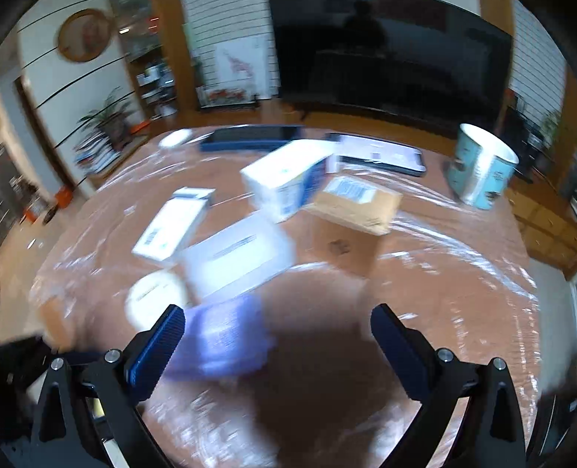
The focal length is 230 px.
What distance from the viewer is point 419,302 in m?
0.16

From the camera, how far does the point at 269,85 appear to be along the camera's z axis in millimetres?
1356

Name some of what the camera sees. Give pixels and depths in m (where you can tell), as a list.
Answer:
- blurred roller (224, 337): 0.117 m
- blue-patterned mug (480, 170)

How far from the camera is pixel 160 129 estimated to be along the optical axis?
1348 mm

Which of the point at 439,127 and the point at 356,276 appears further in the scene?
the point at 439,127

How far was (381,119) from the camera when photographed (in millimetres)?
1057

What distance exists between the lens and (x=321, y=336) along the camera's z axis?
0.15 meters

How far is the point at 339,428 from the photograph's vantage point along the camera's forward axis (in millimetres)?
105

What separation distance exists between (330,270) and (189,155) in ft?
0.95

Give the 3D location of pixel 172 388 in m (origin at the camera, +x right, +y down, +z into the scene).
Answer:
(-0.086, 0.115, 0.126)

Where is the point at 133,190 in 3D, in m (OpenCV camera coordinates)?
(-0.240, -0.071, 0.294)

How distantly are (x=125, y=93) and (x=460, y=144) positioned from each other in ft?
7.01

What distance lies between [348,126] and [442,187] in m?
0.90

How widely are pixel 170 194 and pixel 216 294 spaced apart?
7.19 inches

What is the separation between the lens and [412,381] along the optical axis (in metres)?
0.06

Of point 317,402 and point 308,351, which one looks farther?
point 308,351

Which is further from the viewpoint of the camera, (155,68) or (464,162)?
(155,68)

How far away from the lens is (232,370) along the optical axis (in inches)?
4.49
